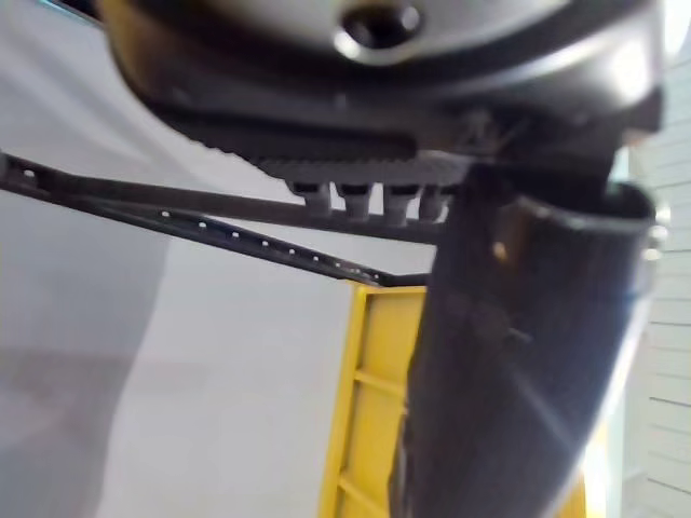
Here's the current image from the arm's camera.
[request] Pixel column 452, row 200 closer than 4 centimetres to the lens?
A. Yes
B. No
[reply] B
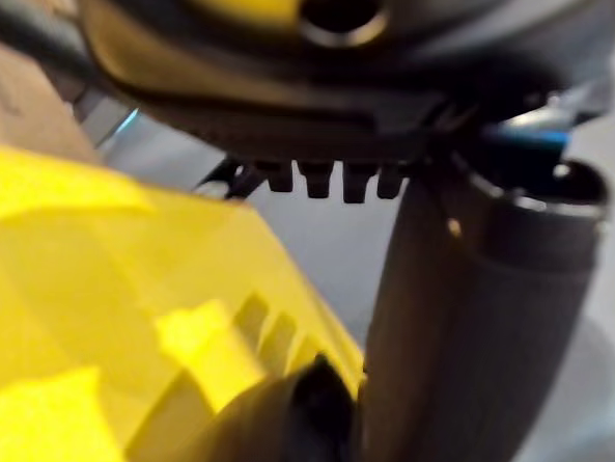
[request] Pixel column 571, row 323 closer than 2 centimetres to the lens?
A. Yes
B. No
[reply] B
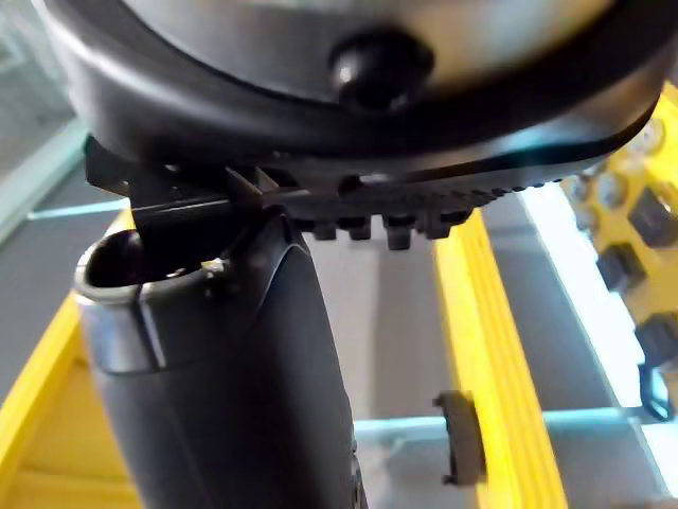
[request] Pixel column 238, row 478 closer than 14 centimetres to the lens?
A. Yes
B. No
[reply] A
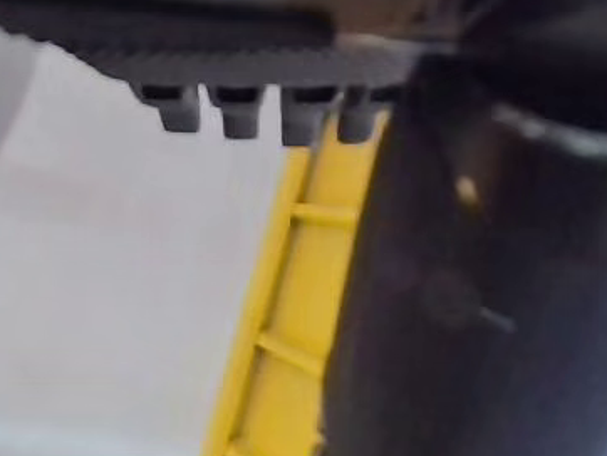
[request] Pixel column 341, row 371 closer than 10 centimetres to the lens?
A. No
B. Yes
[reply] B
